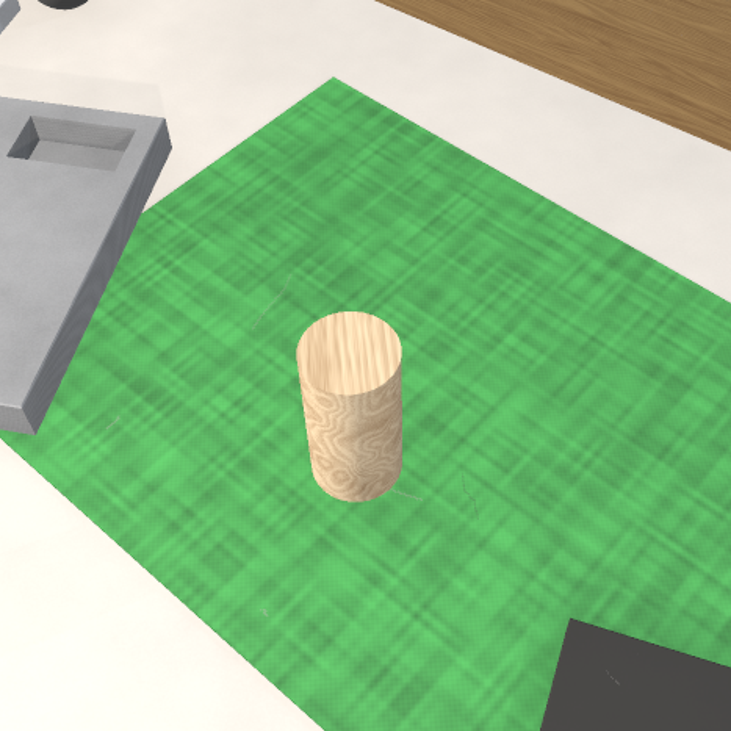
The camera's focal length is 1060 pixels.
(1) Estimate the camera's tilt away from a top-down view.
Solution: 37 deg.
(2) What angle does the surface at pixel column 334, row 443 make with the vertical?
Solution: 0 deg.
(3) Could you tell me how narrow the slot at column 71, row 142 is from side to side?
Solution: 2.4 cm.
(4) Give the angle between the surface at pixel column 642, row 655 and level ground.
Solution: 0 deg.
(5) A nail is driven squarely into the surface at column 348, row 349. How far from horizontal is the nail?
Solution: 90 deg.
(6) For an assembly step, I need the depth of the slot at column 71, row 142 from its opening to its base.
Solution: 1.2 cm.
